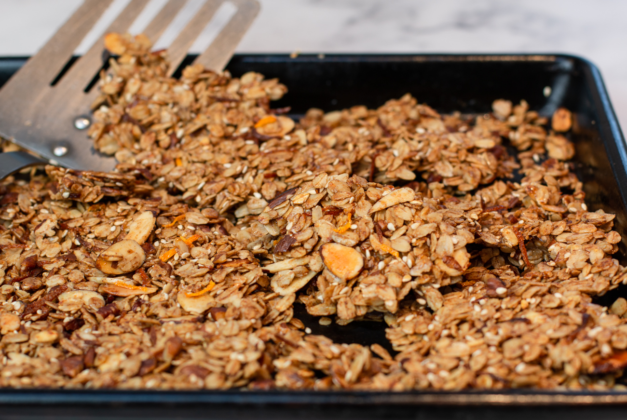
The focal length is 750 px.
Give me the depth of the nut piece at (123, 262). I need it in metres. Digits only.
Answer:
0.298
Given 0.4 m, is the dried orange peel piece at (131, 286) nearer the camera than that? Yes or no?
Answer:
Yes
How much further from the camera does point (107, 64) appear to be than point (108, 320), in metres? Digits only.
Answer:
0.104
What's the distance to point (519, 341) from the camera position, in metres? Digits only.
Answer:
0.263
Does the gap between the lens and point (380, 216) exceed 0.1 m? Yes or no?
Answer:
Yes
